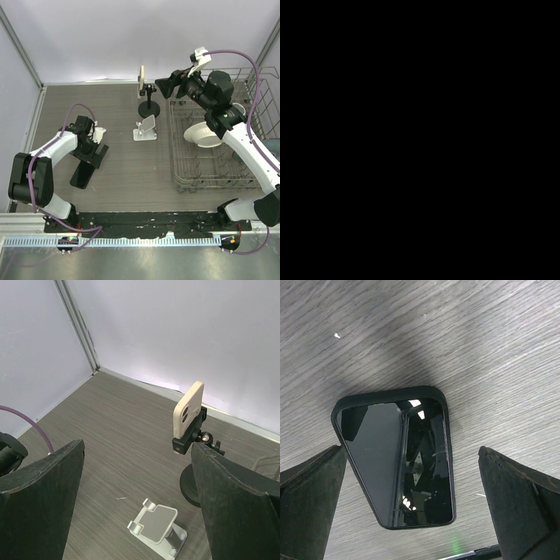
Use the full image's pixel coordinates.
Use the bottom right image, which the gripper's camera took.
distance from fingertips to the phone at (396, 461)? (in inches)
~1.1 inches
